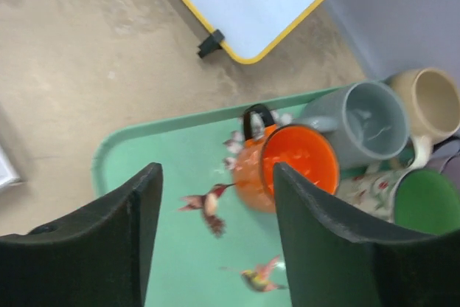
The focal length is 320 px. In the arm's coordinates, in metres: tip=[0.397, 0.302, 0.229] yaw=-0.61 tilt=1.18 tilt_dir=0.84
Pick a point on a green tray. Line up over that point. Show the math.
Green tray: at (179, 142)
Where the gripper would land: (163, 198)
Gap right in the image ≈ 0.015 m
Gap up in the image ≈ 0.062 m
Image right, in the arm's axes = (cos(yaw), sin(yaw)) = (cos(-0.61), sin(-0.61)) = (0.820, -0.573)
Image up, in the arm's axes = (-sin(yaw), cos(yaw)) = (0.573, 0.820)
Move = gap right × image right + gap up × image up = 0.015 × (0.820, -0.573) + 0.062 × (0.573, 0.820) = (0.048, 0.042) m
Target = tip + move = (0.397, 0.302) + (0.048, 0.042) = (0.445, 0.344) m
Length of the move = √(0.048² + 0.042²) = 0.064 m
Lined up before moving (within 0.02 m)? 0.064 ≥ 0.02, so no
